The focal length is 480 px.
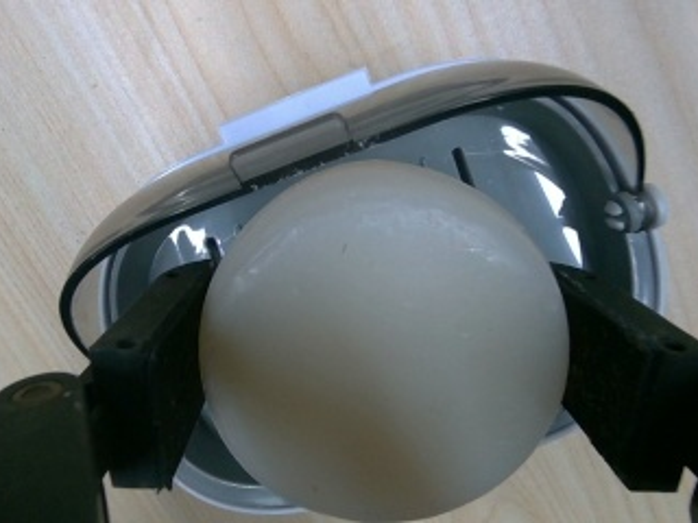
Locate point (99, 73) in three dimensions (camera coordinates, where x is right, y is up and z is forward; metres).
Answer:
(-0.073, 0.055, 0.135)

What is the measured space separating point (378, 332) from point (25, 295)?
0.451 ft

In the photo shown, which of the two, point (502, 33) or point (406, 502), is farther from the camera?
point (502, 33)

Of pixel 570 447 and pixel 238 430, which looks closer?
pixel 238 430

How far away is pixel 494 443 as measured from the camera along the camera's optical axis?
0.268 feet

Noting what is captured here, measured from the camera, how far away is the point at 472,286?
75 millimetres

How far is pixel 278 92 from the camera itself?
13.7 cm

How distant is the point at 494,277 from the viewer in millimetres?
75

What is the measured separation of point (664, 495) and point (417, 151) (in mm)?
163

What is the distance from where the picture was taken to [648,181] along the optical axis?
14.6cm

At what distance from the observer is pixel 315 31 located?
0.435 feet

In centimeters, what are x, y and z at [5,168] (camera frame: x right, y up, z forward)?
(-10.7, 2.9, 14.2)

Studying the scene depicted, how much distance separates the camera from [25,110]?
0.452 feet

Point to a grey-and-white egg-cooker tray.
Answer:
(638, 271)

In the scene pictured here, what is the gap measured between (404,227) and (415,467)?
42mm

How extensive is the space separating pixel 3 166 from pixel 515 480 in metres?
0.205

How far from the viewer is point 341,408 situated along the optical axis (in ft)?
0.258

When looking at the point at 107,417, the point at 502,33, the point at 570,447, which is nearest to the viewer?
the point at 107,417

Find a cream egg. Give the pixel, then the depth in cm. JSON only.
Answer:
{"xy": [384, 336], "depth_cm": 7.6}
